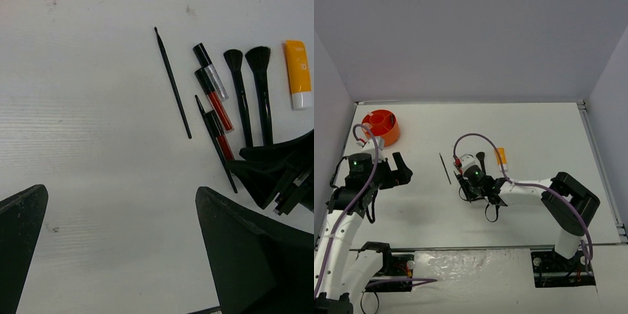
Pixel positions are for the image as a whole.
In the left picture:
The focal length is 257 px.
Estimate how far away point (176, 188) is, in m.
0.356
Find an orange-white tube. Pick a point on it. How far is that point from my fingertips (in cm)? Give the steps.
Where the fingertips would meet: at (121, 190), depth ≈ 14.9 cm
Orange-white tube: at (298, 73), depth ≈ 41.7 cm
Ahead = object depth − fingertip depth = 41.7 − 14.9 = 26.8 cm
Right of the fingertips ≈ 28.2 cm
Down from the fingertips ≈ -16.1 cm
Total distance = √(ahead² + right² + down²) = √(26.8² + 28.2² + (-16.1)²) = 42.1 cm
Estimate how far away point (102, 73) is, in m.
0.325
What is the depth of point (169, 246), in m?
0.351
